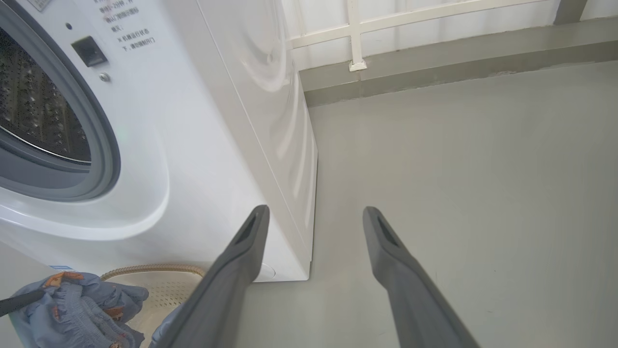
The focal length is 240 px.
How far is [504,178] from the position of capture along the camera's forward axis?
53.3 cm

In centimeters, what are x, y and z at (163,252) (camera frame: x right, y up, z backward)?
(-24.9, -13.0, -40.5)

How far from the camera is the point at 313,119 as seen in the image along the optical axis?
0.927 metres

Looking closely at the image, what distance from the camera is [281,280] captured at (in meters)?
0.455

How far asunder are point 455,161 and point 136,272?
2.439 feet

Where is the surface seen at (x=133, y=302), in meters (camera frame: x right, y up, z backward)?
(-0.288, -0.206, -0.382)

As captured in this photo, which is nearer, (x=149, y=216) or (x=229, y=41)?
(x=229, y=41)

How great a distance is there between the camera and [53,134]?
407mm

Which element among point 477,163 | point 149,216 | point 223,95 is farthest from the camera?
point 477,163

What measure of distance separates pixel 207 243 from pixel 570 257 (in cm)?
60.4

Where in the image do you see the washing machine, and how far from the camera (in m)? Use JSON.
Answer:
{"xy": [192, 121], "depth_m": 0.218}

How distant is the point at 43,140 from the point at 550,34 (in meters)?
1.519

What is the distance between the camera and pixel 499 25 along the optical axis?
94.1cm

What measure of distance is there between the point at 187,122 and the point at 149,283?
0.400m

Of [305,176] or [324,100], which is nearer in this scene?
[305,176]

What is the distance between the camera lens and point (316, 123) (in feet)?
2.940

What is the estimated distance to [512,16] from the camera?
909mm

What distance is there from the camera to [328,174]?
0.682m
